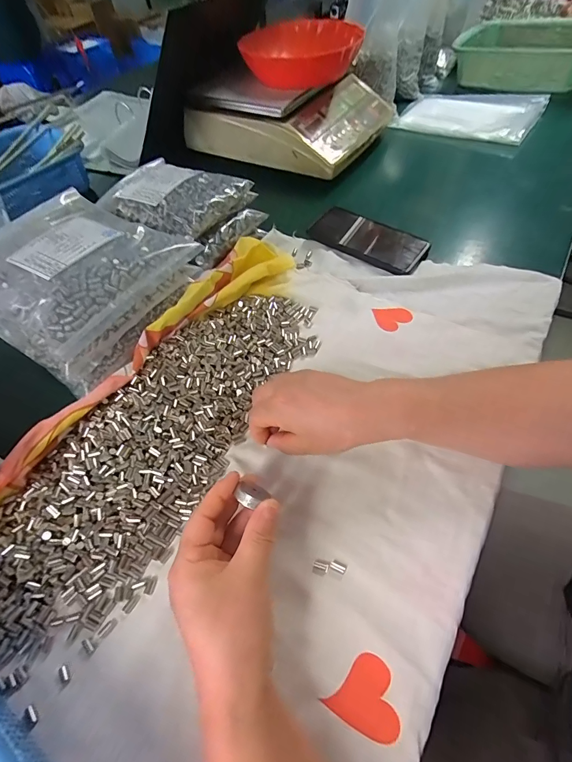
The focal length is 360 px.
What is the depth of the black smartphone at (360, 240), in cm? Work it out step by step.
Opposite edges: (318, 219), (421, 262)
Real size across the view ≈ 15.9 cm
Size in the image = sqrt((421 - 318)^2 + (262 - 219)^2) = 112 px
Depth = focal length * real size / size in the image = 360 * 15.9 / 112 = 51.1 cm
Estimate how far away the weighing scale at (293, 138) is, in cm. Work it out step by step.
Opposite edges: (187, 148), (394, 107)
Real size across the view ≈ 41.2 cm
Size in the image = sqrt((394 - 187)^2 + (148 - 107)^2) = 211 px
Depth = focal length * real size / size in the image = 360 * 41.2 / 211 = 70.3 cm
